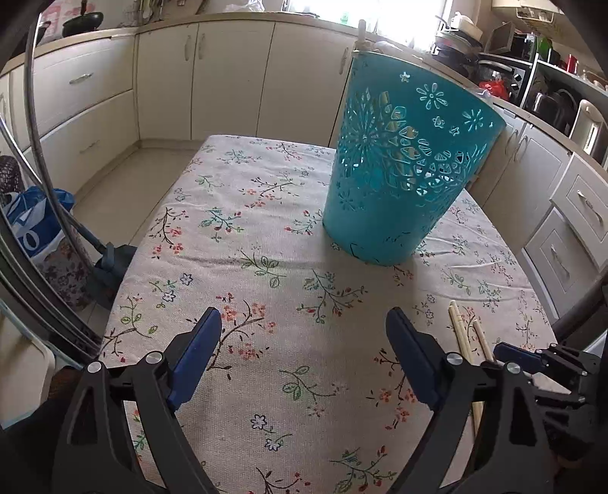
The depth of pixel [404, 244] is 185 mm.
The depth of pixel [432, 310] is 179 mm.
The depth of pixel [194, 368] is 77 mm.
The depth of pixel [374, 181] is 153 mm.
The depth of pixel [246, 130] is 1073 mm.
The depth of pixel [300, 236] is 208 mm.
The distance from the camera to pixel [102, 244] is 454 mm.
